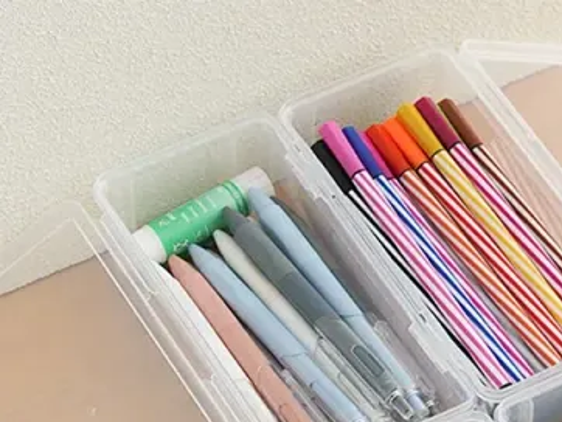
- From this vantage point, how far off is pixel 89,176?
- about 121 centimeters
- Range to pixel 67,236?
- about 121 centimeters
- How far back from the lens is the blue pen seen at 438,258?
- about 120 centimeters
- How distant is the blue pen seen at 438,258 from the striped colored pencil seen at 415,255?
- about 1 centimeter
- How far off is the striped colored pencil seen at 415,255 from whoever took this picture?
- about 120 centimeters
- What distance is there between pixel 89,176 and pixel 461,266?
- about 18 centimeters
